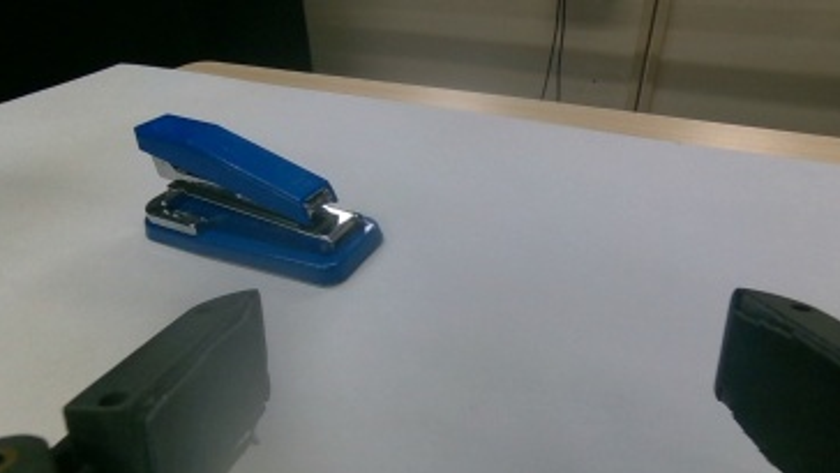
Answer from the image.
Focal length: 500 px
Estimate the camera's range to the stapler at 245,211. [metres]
Roughly 0.254 metres.
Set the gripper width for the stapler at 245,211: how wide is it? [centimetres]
Close to 5.8 centimetres.
